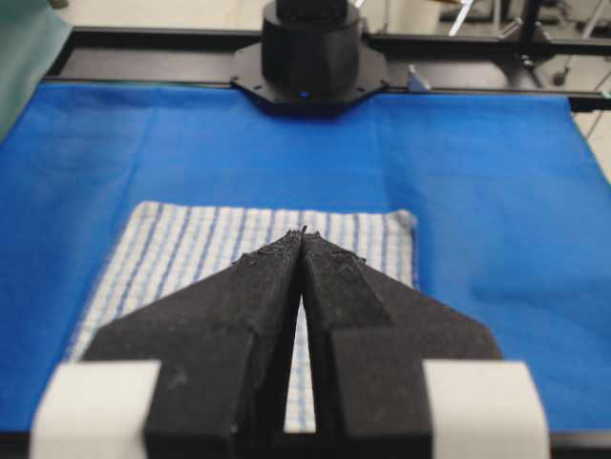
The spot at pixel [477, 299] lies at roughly 4.9 inches from the camera.
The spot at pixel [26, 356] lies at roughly 3.6 inches from the camera.
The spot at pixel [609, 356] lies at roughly 3.5 inches from the camera.
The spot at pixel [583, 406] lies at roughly 3.5 inches from the camera.
